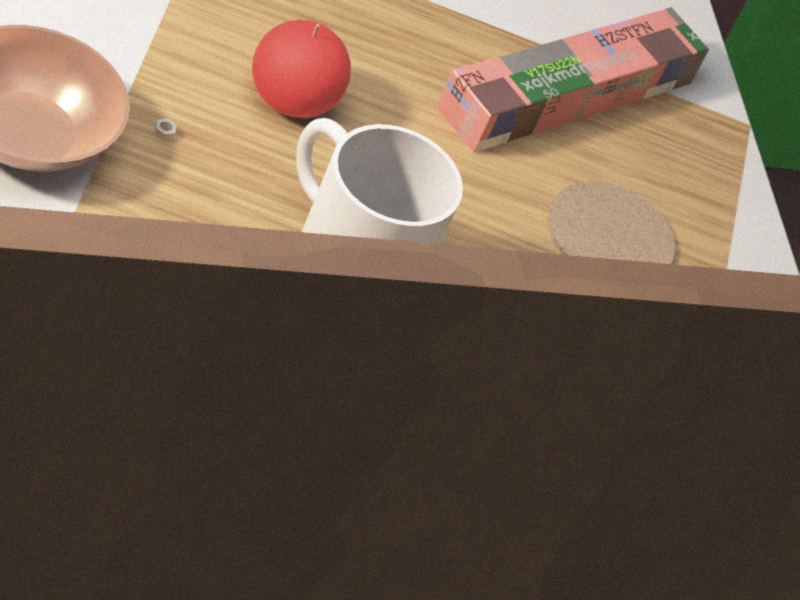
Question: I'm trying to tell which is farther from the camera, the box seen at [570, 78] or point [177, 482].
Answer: The box seen at [570, 78]

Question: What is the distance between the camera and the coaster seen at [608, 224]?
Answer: 5.4 feet

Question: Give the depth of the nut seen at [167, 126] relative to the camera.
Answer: 5.2 feet

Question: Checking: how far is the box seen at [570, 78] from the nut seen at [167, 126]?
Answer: 0.9 feet

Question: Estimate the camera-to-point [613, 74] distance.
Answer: 5.6 feet

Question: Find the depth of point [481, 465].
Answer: 3.3 feet

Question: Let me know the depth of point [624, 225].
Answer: 5.4 feet

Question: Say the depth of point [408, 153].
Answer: 5.0 feet

